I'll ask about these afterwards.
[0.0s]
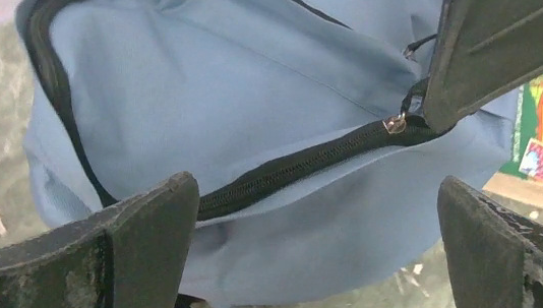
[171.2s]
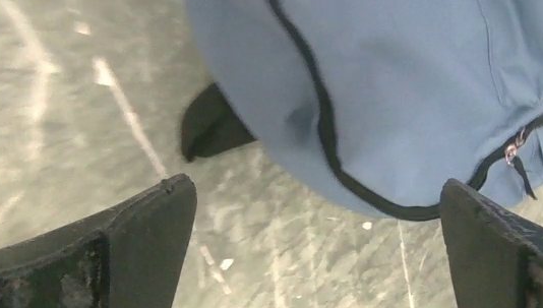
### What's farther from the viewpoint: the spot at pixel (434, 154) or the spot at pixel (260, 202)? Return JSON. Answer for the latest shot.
{"estimate": "spot at pixel (260, 202)"}

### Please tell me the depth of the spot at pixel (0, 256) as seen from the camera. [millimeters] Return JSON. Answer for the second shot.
{"estimate_mm": 90}

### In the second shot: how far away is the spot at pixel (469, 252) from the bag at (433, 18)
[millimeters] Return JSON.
{"estimate_mm": 188}

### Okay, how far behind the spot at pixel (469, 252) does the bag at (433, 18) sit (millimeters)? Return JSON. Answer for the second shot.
{"estimate_mm": 145}

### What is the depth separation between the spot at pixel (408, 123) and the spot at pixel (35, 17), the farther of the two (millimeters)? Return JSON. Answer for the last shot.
{"estimate_mm": 76}

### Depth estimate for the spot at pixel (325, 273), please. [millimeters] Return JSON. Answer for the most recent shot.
{"estimate_mm": 343}

